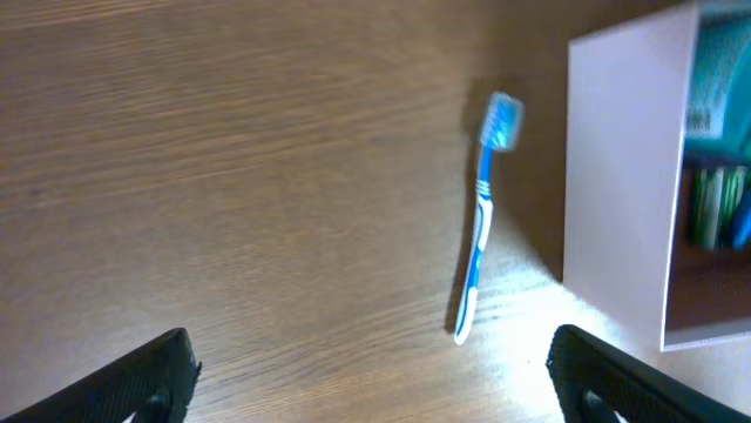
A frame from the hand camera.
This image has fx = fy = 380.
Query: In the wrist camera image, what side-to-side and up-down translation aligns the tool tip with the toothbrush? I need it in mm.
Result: That's 88mm right and 17mm up.
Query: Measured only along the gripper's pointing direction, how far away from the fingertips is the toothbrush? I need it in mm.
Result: Around 194mm forward.
